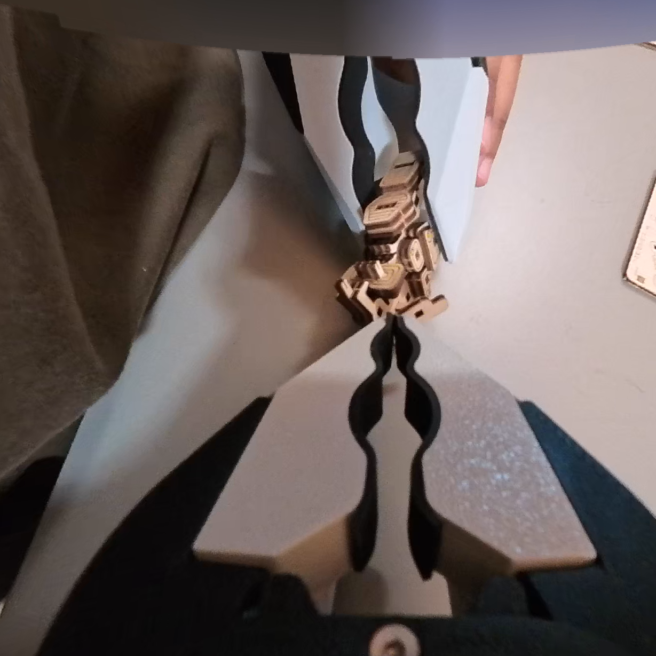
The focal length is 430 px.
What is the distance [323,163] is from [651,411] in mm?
179

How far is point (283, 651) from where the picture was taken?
49 millimetres

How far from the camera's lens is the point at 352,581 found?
142 mm

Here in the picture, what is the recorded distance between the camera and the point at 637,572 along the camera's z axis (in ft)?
0.174

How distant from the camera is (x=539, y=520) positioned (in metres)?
0.062

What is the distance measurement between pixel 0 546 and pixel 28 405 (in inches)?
2.56

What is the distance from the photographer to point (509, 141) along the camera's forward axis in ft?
0.783

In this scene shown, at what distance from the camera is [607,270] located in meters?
0.203

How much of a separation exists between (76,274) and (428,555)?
14.1 centimetres

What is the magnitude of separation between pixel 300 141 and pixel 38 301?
0.155 metres

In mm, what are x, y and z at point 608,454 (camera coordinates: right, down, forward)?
(119, 53, 162)

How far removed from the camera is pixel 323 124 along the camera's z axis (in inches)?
7.00

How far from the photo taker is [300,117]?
0.603 ft

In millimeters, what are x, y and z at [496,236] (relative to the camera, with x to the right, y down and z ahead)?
(87, -46, 210)

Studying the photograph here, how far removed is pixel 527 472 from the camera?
0.233ft

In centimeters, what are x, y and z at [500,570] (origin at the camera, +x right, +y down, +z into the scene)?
(2.6, 3.6, 5.9)
